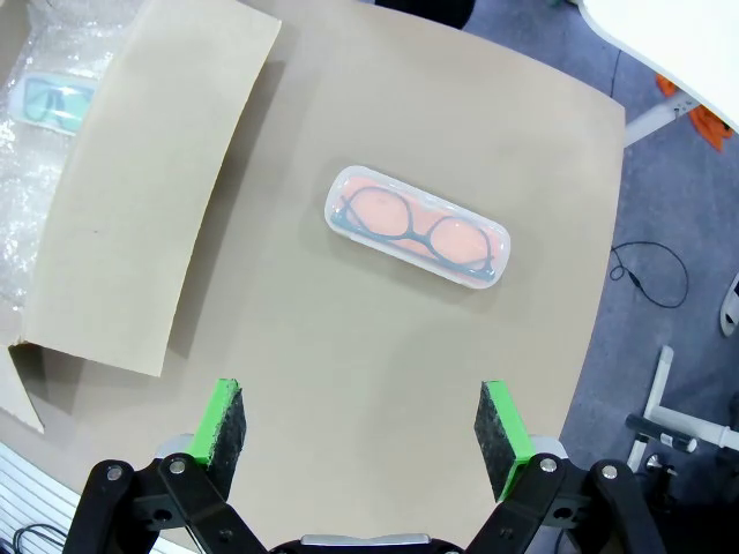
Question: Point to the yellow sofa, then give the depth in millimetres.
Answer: This image doesn't seem to have a yellow sofa in it.

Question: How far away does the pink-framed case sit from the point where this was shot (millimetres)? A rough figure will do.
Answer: That's 355 millimeters.

